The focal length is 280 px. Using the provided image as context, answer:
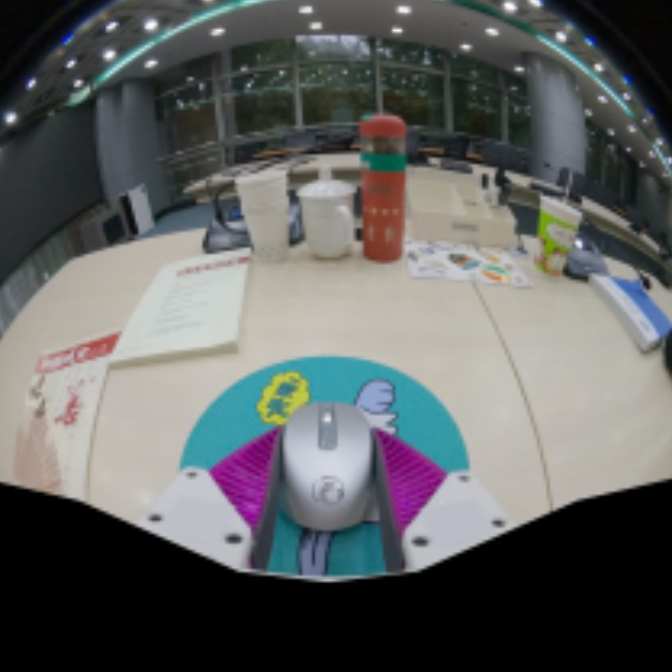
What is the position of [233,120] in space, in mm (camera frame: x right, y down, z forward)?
(-1759, -3716, 3530)

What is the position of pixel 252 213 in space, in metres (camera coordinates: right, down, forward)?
(-0.124, -0.181, 0.377)

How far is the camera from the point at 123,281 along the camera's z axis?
44.8 centimetres

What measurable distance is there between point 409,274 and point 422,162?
131.9 cm

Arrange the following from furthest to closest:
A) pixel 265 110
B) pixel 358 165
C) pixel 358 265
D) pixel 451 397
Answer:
pixel 265 110 → pixel 358 165 → pixel 358 265 → pixel 451 397

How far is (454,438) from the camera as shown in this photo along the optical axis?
0.20 m

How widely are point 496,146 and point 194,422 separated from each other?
3284 mm

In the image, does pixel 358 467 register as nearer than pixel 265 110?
Yes

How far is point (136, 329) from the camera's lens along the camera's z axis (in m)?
0.30

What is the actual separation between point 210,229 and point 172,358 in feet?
1.12

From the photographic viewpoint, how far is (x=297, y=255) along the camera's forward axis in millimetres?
453

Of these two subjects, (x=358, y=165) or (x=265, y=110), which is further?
(x=265, y=110)

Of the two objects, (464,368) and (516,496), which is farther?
(464,368)

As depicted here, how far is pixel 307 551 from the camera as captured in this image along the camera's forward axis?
0.14 m

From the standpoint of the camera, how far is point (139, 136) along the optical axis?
2708 millimetres

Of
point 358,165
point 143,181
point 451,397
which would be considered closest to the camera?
point 451,397

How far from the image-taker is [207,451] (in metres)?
0.19

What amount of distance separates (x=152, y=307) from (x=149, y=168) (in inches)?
192.52

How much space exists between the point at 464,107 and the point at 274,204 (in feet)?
18.41

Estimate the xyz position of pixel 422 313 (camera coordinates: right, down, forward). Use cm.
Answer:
(10.2, -2.6, 32.0)

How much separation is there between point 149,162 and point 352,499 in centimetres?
529.0

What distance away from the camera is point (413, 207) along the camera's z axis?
46.6cm

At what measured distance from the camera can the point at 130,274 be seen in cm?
46.7
